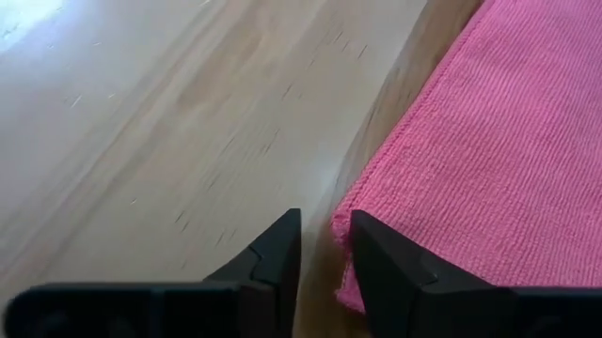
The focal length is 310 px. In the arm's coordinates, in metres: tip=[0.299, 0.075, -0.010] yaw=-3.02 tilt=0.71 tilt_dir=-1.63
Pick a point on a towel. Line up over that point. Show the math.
Towel: pixel (480, 181)
Going straight down, the gripper lands at: (327, 228)
Offset right in the picture ≈ 0.061 m
Offset up in the picture ≈ 0.018 m
Picture right, in the arm's axes = (cos(yaw), sin(yaw)) = (cos(-3.02), sin(-3.02)) = (-0.993, -0.121)
Picture up, in the arm's axes = (-sin(yaw), cos(yaw)) = (0.121, -0.993)
Move = offset right × picture right + offset up × picture up = 0.061 × (-0.993, -0.121) + 0.018 × (0.121, -0.993) = (-0.058, -0.025) m
New position = tip + move = (0.299, 0.075) + (-0.058, -0.025) = (0.241, 0.050) m
Length of the move = √((-0.058)² + (-0.025)²) = 0.063 m
Lined up before the move (within 0.02 m)? 0.063 ≥ 0.02, so no
